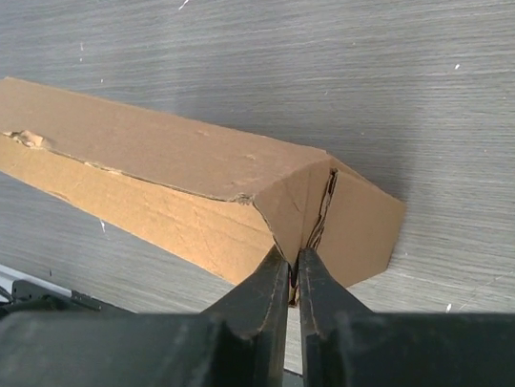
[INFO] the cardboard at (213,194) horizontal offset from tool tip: 25 mm to the left
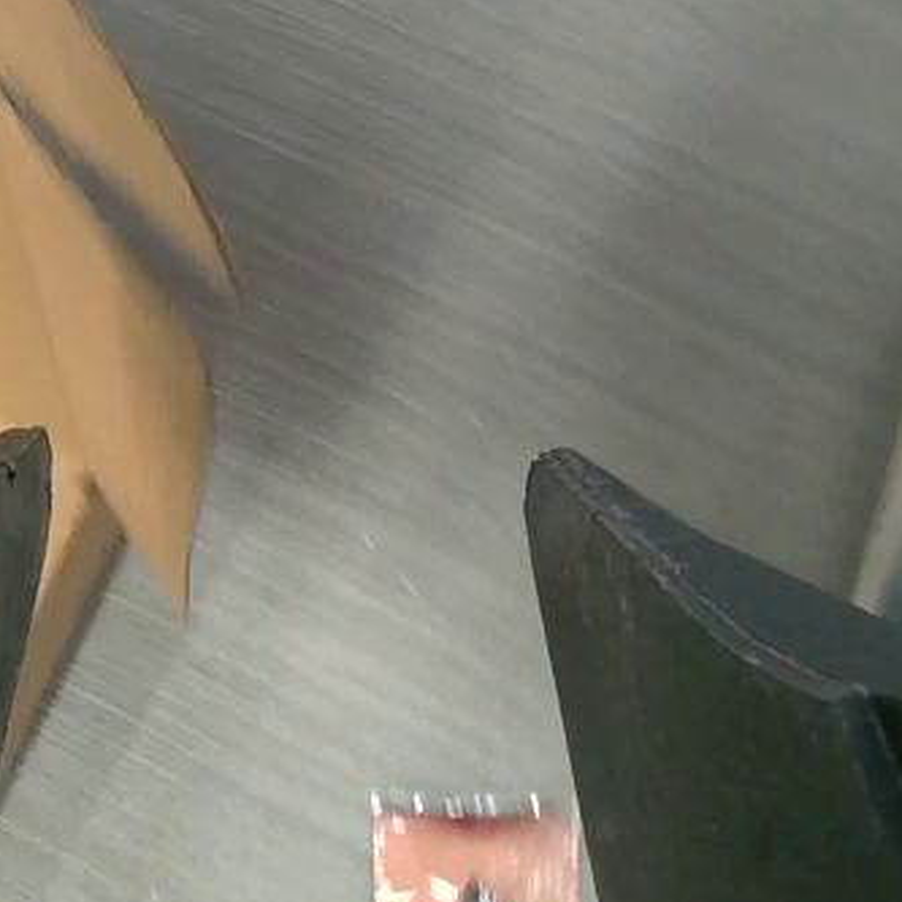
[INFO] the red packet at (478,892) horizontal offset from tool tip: 62 mm to the right
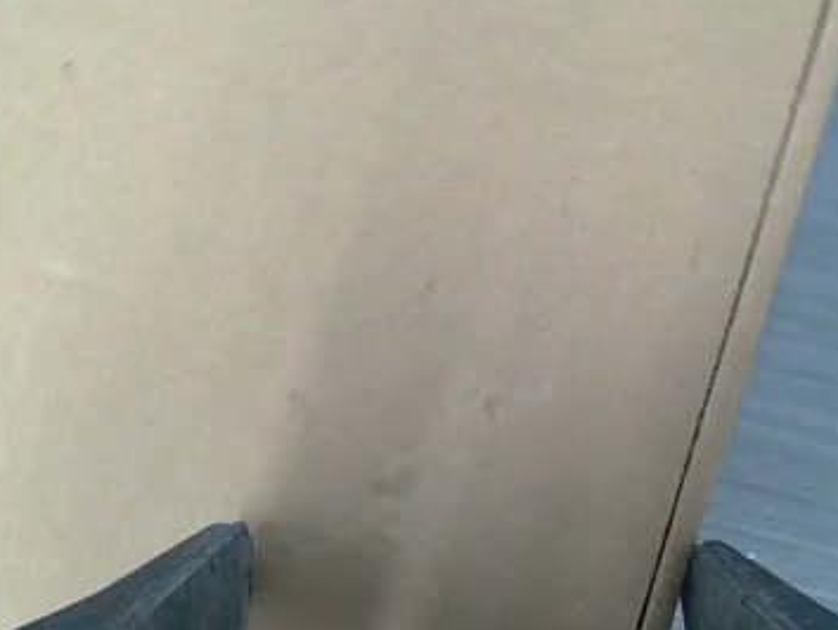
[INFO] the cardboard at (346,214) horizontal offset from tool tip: 21 mm to the left
